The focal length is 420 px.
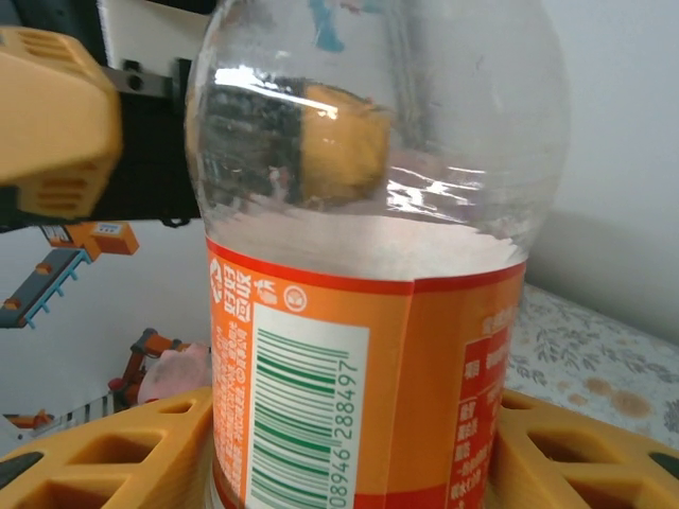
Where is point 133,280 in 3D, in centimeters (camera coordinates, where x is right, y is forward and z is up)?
(-36.3, 72.9, -4.7)

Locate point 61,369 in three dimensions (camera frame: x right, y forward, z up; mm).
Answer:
(-482, 714, -200)

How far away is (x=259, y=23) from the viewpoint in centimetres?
6.6

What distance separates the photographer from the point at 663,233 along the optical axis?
0.579 meters

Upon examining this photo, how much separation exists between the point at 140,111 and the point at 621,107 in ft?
2.052

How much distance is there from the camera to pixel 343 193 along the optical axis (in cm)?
6.0

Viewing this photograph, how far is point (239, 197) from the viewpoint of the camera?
0.064 metres

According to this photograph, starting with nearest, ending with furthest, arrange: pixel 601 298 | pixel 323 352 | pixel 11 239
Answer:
pixel 323 352 → pixel 11 239 → pixel 601 298

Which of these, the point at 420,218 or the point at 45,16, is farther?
the point at 45,16

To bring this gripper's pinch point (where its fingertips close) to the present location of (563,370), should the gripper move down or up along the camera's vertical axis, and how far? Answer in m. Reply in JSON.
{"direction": "down", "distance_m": 0.130}

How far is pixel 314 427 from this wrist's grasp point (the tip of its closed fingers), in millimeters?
38

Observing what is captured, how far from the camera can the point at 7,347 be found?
2.184ft

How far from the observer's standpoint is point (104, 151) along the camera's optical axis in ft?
0.320

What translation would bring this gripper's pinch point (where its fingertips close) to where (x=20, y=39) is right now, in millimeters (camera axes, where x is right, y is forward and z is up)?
(-86, 18, 92)

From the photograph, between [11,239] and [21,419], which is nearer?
[11,239]

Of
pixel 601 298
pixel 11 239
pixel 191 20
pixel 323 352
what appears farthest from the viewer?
pixel 601 298

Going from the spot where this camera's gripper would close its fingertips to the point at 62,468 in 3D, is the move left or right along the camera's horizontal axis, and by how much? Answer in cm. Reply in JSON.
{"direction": "left", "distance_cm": 4.1}

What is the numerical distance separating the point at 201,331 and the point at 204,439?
31.12 inches

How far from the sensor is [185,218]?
0.191 meters

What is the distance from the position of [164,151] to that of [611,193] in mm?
657

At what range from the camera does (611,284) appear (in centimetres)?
67.8

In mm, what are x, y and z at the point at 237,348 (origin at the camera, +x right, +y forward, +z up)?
(-15, 61, -14)

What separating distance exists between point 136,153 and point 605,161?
656 millimetres

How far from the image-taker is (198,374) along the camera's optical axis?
66.6 cm

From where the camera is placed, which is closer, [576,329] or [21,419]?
[576,329]

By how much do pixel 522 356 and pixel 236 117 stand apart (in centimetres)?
65.2

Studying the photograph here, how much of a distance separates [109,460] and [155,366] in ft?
2.192
